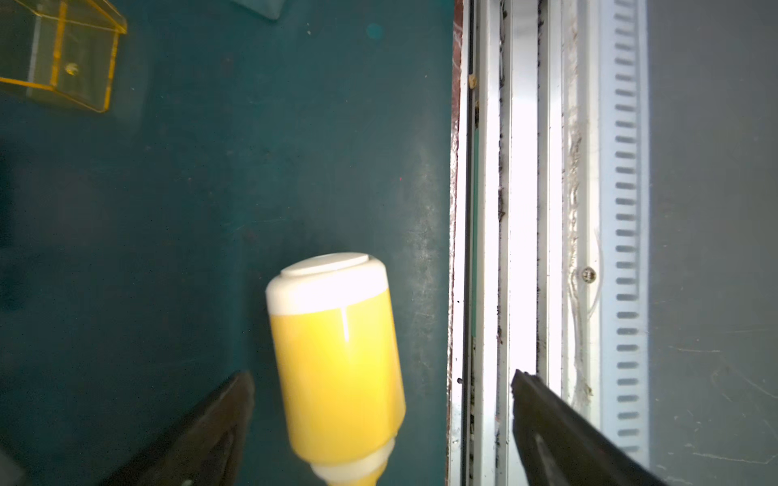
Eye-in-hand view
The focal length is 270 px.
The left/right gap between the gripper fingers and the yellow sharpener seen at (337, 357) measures 1.6 cm to the left.
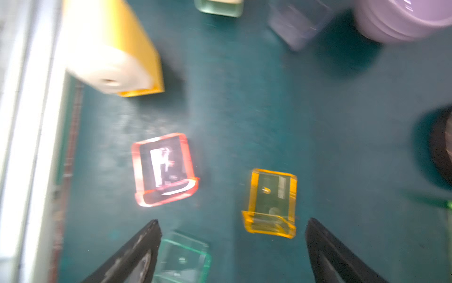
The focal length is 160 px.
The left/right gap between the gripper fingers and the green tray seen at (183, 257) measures 5.5 cm to the left.
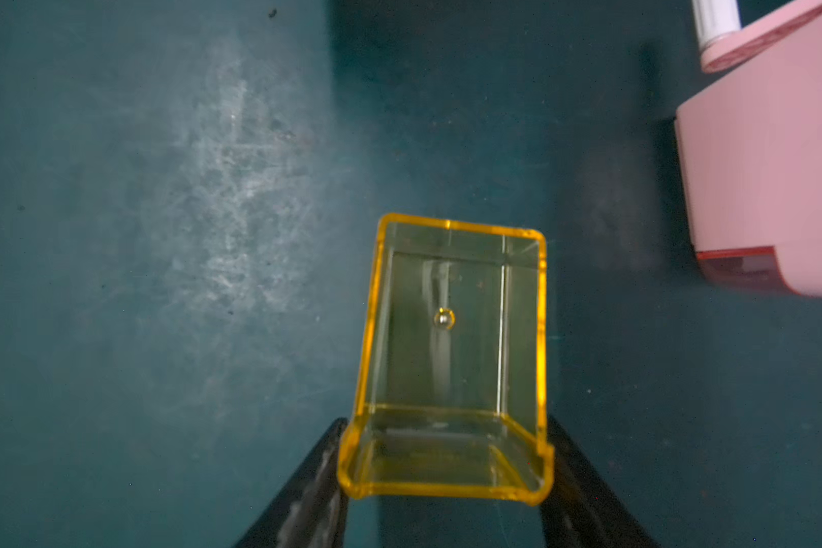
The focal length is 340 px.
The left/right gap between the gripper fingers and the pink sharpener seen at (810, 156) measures 9.7 cm to the right.
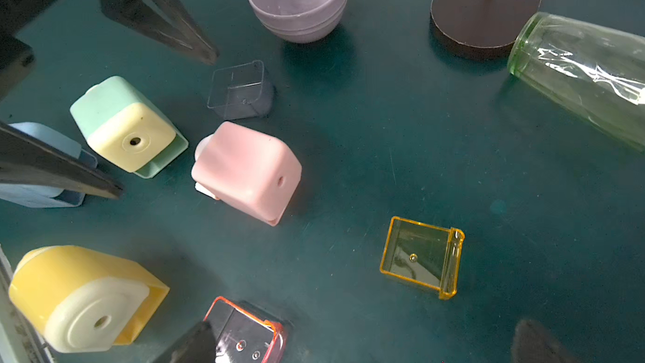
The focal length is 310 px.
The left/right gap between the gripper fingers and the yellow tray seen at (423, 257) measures 5.5 cm to the right.
